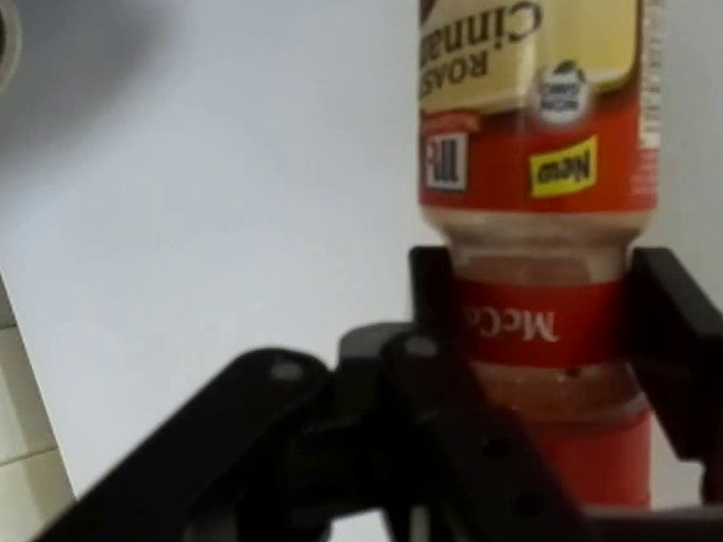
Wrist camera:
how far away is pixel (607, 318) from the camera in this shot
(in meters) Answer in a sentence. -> Pixel (607, 318) sits 0.153 meters from the camera.
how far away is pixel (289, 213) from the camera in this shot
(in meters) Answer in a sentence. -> Pixel (289, 213) sits 0.516 meters from the camera.
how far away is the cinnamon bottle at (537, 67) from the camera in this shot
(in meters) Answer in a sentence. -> The cinnamon bottle at (537, 67) sits 0.141 meters from the camera.
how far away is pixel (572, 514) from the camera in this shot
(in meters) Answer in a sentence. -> Pixel (572, 514) sits 0.089 meters from the camera.
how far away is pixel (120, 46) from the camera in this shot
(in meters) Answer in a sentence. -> Pixel (120, 46) sits 0.578 meters from the camera.
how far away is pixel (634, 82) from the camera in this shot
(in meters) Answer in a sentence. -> Pixel (634, 82) sits 0.145 meters from the camera.
